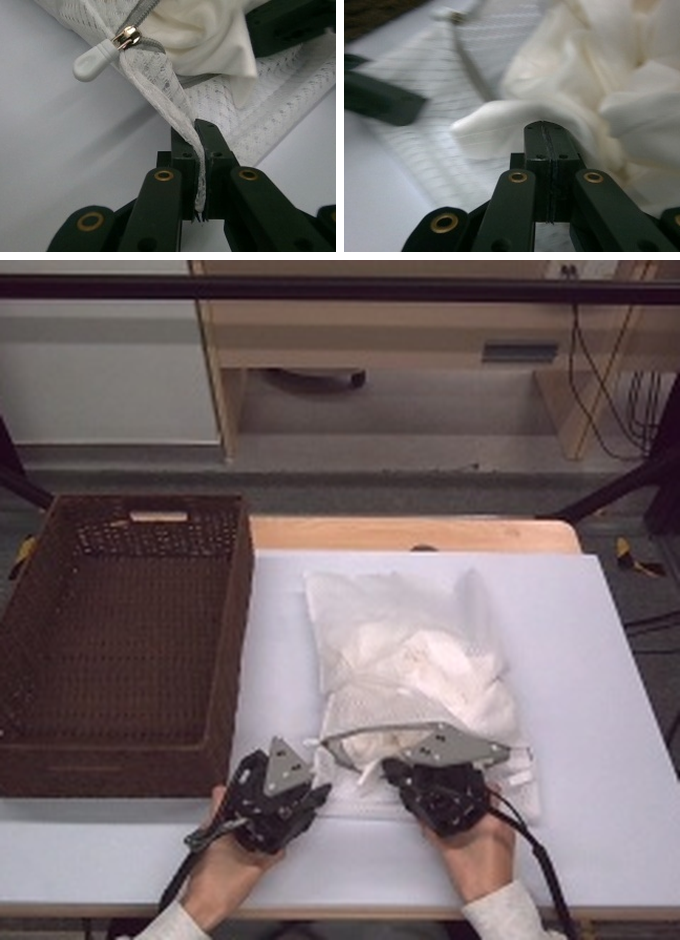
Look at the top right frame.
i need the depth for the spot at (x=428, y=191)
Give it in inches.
around 4.1 inches
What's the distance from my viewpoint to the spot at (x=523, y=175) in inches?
around 2.8 inches
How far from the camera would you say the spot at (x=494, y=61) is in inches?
around 6.7 inches
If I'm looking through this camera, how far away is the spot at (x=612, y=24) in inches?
around 6.0 inches
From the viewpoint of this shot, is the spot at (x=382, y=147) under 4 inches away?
nope
